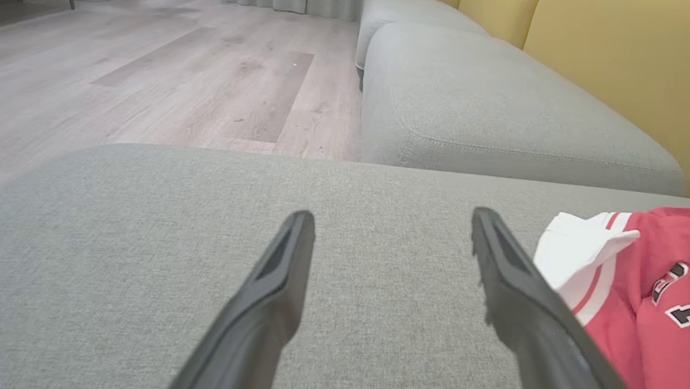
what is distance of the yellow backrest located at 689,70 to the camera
Approx. 28.6 in.
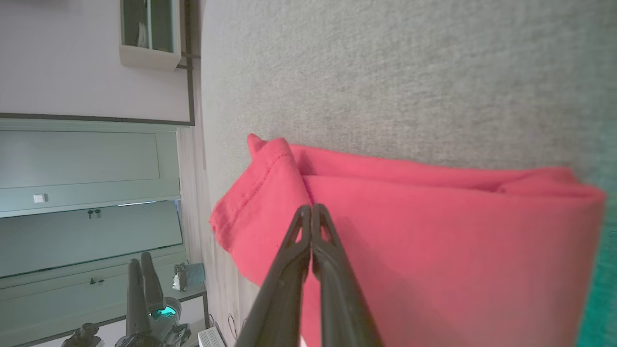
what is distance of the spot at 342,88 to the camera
Approx. 5.0 in.
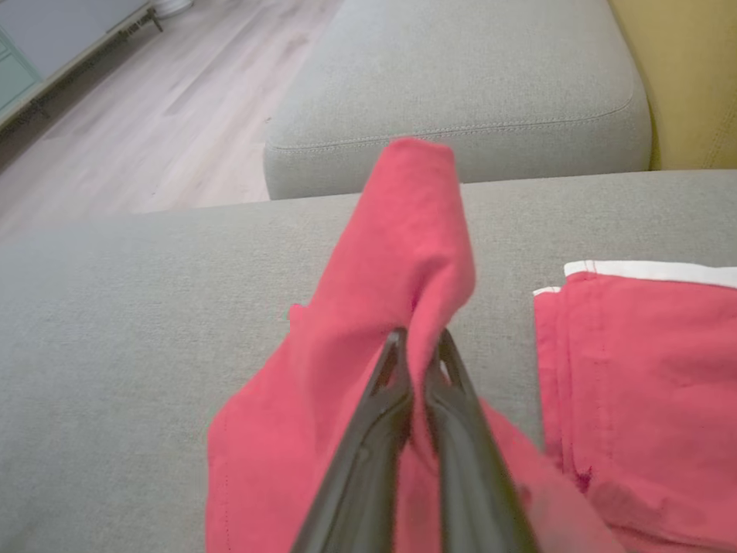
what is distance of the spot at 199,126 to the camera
Approx. 61.6 in.
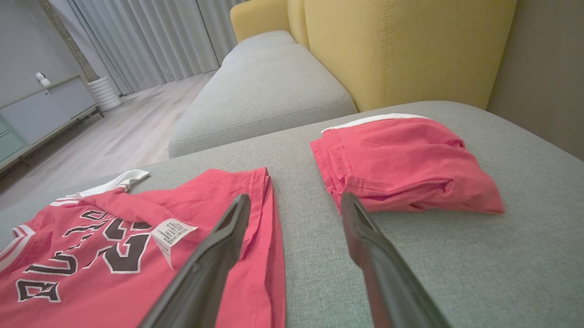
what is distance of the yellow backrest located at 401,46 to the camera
Approx. 18.2 in.
